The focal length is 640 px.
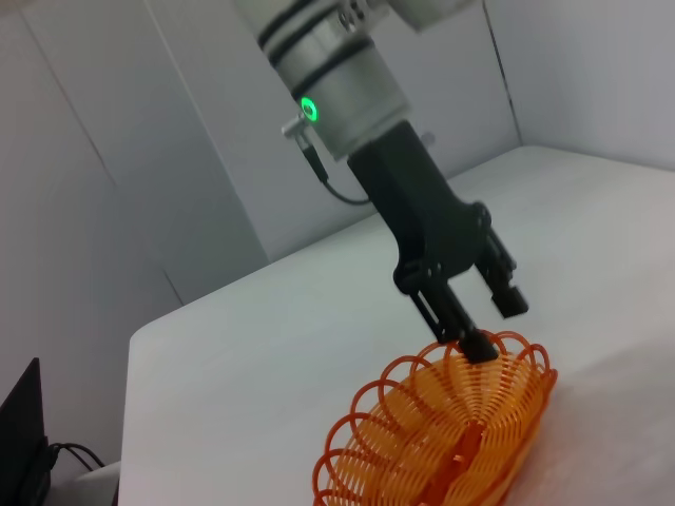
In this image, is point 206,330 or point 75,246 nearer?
point 206,330

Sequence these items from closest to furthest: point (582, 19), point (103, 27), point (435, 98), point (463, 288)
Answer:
point (463, 288), point (582, 19), point (435, 98), point (103, 27)

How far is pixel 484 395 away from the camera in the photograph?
0.43m

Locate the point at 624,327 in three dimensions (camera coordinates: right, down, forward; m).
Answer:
(0.196, 0.051, 0.451)

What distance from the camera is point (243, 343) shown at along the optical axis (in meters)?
0.67

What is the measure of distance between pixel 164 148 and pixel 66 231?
227 mm

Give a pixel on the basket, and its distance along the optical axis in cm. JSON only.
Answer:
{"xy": [443, 432], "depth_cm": 41.9}

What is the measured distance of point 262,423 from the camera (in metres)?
0.52

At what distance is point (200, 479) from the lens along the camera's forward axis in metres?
0.48

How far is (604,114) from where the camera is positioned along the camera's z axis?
2.350 ft

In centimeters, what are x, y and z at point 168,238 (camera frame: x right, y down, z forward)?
(-32.7, -2.9, 118.8)

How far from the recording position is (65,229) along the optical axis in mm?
1139

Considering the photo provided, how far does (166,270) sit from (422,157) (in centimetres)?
93.5

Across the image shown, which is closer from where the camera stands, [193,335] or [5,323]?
[193,335]

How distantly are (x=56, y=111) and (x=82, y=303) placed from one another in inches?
13.63

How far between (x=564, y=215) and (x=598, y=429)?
12.31 inches

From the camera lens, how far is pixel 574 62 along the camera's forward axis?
28.57 inches

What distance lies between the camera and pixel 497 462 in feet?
1.21
